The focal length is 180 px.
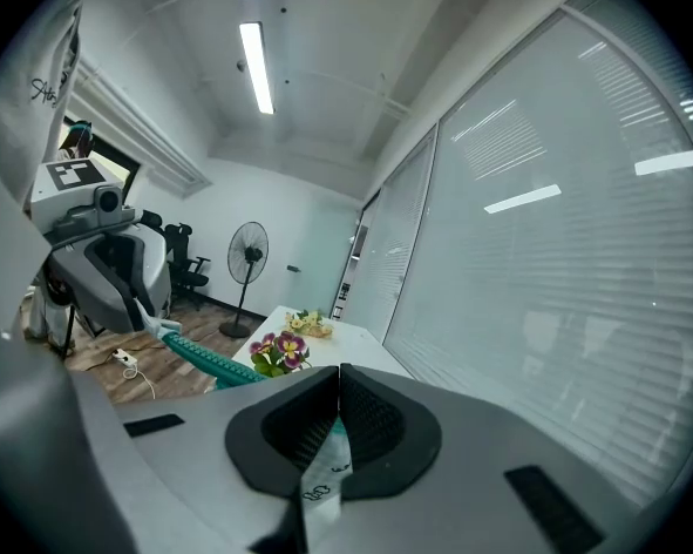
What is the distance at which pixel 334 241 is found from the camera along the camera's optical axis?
2.840 meters

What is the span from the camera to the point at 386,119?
6.708ft

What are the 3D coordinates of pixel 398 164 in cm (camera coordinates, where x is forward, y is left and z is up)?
(160.3, -53.1, 114.0)

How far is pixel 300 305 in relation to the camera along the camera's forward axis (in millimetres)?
2766

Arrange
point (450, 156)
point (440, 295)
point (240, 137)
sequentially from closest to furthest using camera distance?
point (440, 295)
point (450, 156)
point (240, 137)

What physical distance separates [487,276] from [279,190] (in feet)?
9.921

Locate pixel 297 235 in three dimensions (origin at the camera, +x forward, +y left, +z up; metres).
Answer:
(2.720, 0.782, 0.665)

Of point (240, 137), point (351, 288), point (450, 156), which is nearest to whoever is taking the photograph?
point (450, 156)

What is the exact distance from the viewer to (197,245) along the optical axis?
2.393m

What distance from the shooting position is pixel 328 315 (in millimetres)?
2862

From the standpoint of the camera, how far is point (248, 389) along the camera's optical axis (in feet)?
0.223

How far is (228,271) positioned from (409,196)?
9.019 ft

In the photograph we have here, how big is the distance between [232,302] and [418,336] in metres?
2.830

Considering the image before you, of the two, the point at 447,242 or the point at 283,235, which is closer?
the point at 447,242

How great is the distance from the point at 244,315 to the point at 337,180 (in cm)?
274.9

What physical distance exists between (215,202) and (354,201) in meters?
2.391

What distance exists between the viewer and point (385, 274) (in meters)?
1.203

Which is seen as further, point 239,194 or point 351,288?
point 239,194

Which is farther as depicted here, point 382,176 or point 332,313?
point 332,313

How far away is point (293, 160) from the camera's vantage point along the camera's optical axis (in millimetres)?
2688

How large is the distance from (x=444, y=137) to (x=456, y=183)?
49.0 centimetres

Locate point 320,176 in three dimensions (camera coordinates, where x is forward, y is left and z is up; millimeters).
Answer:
(2785, 434, 1723)

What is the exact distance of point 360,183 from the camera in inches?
115.15
